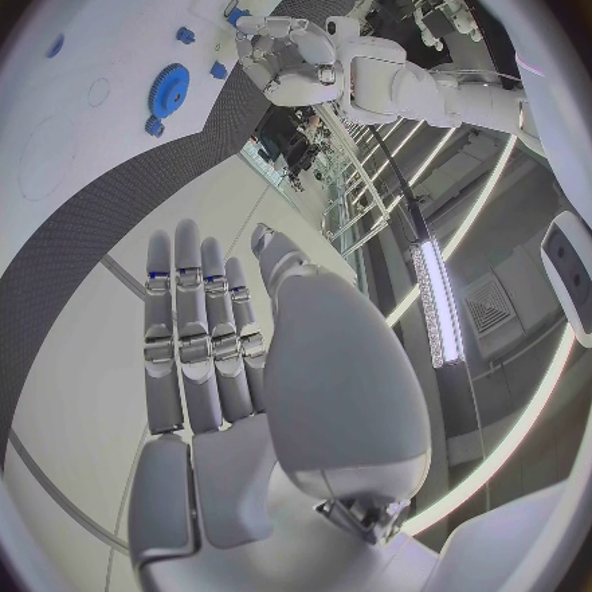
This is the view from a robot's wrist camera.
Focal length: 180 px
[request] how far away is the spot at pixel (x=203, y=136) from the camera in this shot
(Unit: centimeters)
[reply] Around 31.5cm.
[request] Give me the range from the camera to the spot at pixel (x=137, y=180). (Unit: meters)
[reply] It's about 0.204m away.
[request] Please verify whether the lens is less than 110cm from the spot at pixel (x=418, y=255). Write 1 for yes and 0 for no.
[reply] 1
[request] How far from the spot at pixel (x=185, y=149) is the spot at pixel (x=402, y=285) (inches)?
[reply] I get 119.1in.
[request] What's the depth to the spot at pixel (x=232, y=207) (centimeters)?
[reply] Somewhere near 126.9cm.
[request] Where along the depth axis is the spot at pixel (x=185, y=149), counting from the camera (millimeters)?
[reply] I'd say 288mm.
